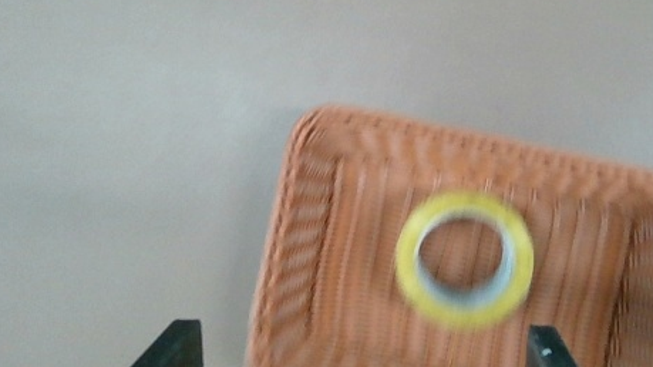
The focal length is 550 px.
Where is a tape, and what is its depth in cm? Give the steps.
Pixel: (475, 307)
Edge pixels: (396, 260), (532, 260)
Span in the image = 532 − 396 = 136 px
Actual span ≈ 11.5 cm
Depth = focal length × actual span ÷ span in the image = 550 × 11.5 ÷ 136 = 46.5 cm
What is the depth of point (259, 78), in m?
0.516
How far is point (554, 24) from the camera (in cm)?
50.8
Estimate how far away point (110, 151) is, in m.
0.519
